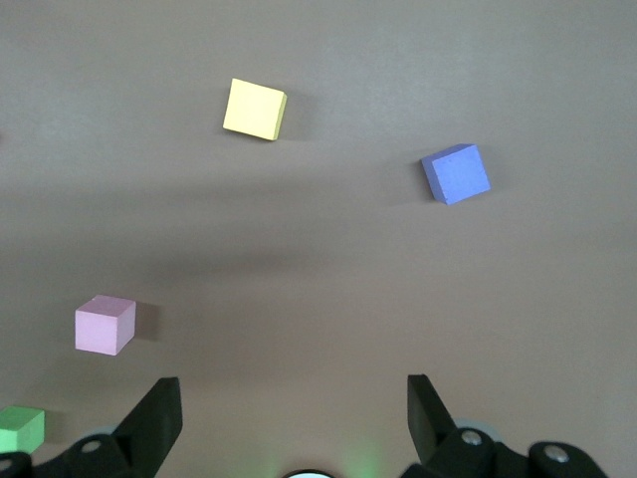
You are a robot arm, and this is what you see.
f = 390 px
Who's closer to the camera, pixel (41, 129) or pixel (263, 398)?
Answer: pixel (41, 129)
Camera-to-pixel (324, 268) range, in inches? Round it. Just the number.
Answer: 23
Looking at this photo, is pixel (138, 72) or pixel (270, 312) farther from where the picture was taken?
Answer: pixel (270, 312)
